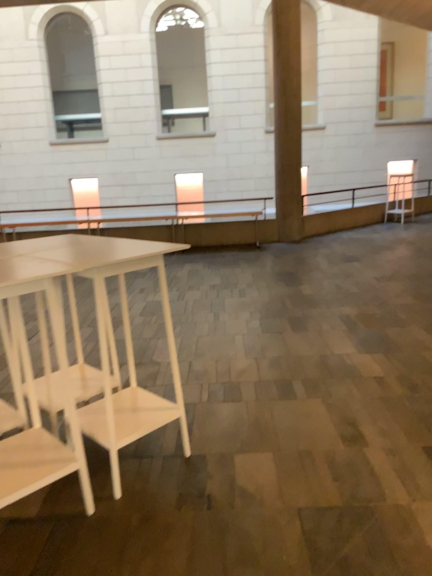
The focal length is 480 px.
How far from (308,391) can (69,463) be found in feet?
5.88

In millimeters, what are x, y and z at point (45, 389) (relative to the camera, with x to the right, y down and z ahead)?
(-1026, 649, 2879)

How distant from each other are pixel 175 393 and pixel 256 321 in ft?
8.20

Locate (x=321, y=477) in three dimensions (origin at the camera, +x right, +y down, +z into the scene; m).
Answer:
(0.54, 0.99, 2.42)

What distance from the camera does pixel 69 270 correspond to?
2172mm

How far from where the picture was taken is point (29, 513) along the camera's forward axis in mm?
2271

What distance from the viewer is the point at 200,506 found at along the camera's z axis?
2.26m

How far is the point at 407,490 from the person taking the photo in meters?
2.29

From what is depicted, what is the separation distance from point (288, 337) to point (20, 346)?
2597 mm

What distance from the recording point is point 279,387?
347 centimetres

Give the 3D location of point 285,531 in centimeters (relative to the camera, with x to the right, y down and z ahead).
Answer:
(31, 108, 207)

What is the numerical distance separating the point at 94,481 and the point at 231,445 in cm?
77

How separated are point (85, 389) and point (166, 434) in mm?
572

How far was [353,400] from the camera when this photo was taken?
126 inches

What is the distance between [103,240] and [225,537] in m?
1.56

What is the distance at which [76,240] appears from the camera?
2.50m

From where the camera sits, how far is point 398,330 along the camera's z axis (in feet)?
14.6

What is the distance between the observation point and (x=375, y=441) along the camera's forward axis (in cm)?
271
